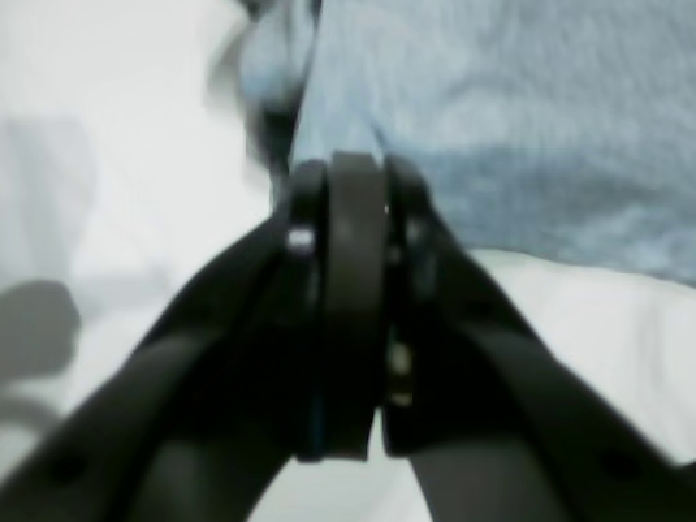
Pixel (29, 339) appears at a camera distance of 23.7cm.
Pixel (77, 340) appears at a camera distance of 24.3cm.
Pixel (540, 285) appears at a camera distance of 34.3cm.
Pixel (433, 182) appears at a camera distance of 27.2cm.
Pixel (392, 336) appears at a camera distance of 10.2cm.
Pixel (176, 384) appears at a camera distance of 7.7cm.
